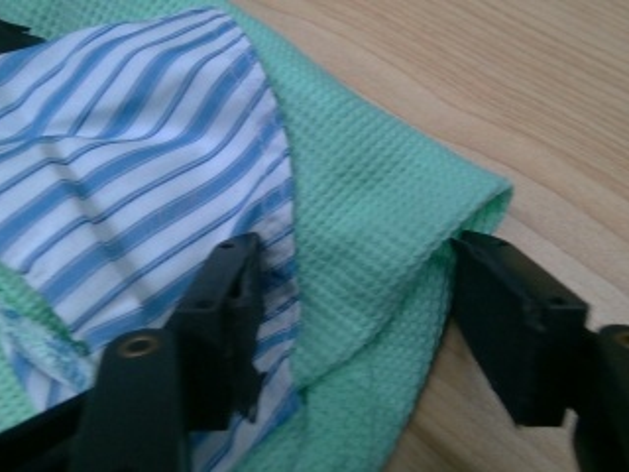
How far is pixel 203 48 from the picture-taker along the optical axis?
102 mm

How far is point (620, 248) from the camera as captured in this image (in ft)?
0.371

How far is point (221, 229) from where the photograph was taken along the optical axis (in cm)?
9.3

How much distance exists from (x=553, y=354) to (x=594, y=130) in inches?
3.62

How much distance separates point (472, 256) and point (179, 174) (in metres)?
0.064

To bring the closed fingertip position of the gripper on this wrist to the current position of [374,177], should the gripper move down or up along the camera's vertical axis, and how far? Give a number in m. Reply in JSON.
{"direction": "up", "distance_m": 0.019}

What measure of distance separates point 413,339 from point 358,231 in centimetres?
2.5

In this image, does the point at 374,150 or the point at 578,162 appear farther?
the point at 578,162

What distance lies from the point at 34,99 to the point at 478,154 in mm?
116

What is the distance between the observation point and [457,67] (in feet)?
0.451

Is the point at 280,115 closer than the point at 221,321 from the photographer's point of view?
No

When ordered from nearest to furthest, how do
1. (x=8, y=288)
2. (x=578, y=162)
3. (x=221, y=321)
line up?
1. (x=221, y=321)
2. (x=8, y=288)
3. (x=578, y=162)

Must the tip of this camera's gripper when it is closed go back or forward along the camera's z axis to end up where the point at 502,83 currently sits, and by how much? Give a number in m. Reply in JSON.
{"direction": "forward", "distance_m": 0.022}

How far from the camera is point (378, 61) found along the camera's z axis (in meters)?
0.140

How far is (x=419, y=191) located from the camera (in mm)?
92

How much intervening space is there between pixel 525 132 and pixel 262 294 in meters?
0.094

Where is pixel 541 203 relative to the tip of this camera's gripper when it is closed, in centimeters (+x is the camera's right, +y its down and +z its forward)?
(5.3, -1.6, 0.6)

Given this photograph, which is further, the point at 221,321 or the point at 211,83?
the point at 211,83

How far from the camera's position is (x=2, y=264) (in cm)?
8.6

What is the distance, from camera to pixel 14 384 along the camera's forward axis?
0.086m

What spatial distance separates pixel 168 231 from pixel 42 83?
0.157 feet

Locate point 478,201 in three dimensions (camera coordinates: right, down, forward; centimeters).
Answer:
(3.5, -0.7, 9.0)

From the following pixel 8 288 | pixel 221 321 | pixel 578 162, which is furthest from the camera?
pixel 578 162

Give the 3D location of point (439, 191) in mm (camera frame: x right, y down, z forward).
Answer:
(27, -10, 92)

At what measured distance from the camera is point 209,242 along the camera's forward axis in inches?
3.60

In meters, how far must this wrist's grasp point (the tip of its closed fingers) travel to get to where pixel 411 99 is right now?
0.057

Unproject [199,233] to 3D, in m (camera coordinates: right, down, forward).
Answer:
(-0.024, -0.001, 0.091)
